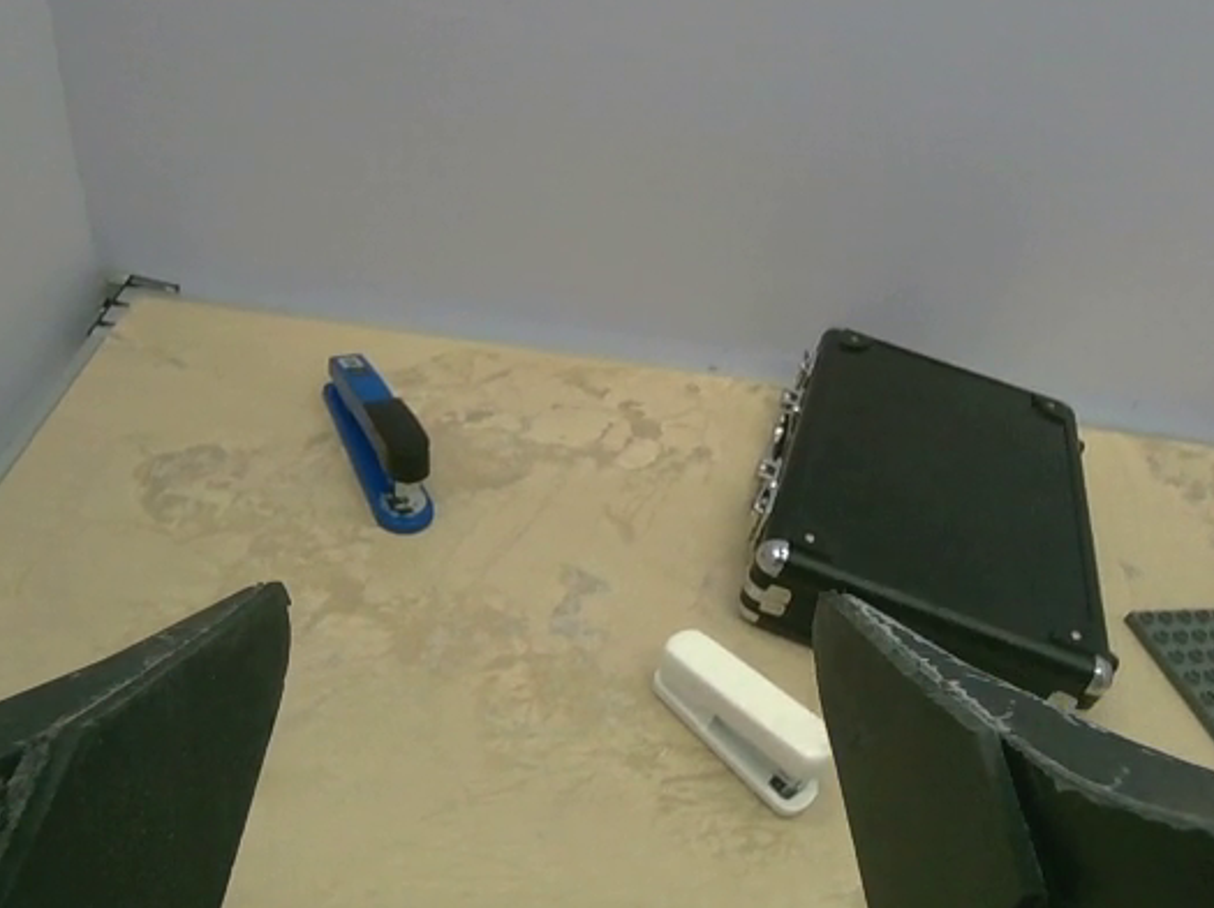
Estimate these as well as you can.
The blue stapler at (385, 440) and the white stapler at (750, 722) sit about 263 mm from each other.
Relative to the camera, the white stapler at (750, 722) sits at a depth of 447 mm.
